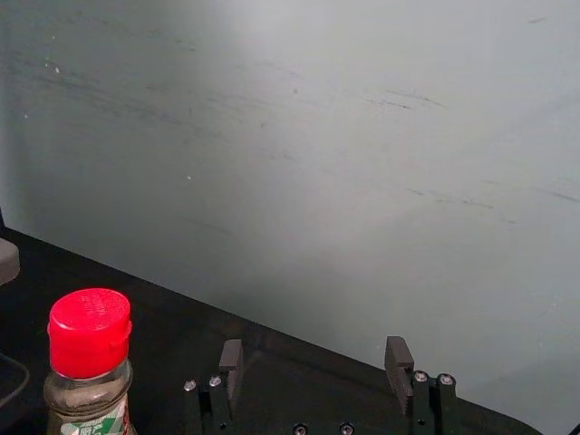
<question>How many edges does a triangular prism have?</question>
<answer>Nine edges.</answer>
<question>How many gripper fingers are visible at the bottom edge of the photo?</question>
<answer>Two gripper fingers.</answer>
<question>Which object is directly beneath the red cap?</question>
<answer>A clear container with brownish contents is directly beneath the red cap.</answer>
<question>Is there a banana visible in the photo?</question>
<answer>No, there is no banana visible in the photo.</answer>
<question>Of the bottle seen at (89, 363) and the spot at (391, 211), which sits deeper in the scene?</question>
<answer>The spot at (391, 211) is further away.</answer>
